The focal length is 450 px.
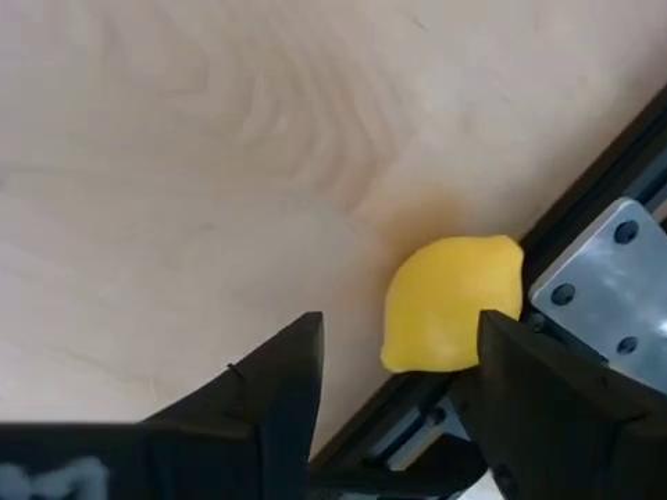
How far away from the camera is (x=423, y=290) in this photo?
149mm

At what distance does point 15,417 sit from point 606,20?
24.6 cm

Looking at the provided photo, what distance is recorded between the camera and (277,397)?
0.07 meters

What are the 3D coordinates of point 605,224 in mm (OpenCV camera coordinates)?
(93, -9, 149)

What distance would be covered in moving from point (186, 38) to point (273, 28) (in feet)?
0.07

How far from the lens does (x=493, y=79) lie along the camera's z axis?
0.14 metres

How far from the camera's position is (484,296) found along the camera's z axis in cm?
14.4

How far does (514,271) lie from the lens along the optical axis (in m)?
0.15

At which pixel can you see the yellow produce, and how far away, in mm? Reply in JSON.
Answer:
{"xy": [450, 306], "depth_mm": 146}

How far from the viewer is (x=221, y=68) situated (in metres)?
0.12

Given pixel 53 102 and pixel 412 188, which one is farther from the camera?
pixel 412 188

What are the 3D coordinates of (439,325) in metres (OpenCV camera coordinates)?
(0.035, 0.025, 0.147)

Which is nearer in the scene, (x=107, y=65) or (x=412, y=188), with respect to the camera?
(x=107, y=65)

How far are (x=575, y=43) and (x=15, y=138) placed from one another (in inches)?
6.67

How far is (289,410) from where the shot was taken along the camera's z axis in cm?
7.4

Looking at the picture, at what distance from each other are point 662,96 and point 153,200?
0.18 metres

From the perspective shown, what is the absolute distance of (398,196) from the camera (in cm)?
15.8

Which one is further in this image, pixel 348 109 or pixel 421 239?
pixel 421 239
